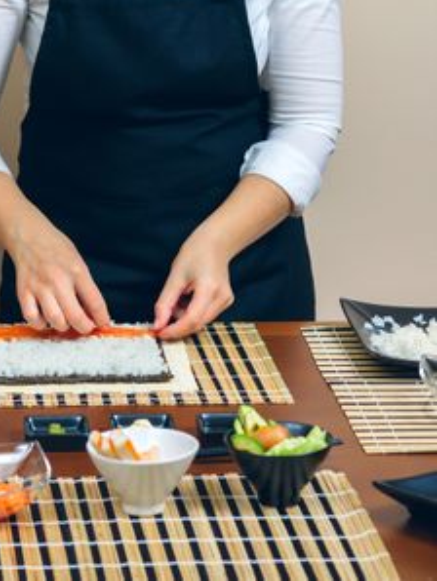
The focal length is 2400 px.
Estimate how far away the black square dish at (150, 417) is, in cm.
246.8
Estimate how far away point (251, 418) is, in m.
2.341
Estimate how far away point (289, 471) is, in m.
2.274
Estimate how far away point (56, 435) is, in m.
2.432
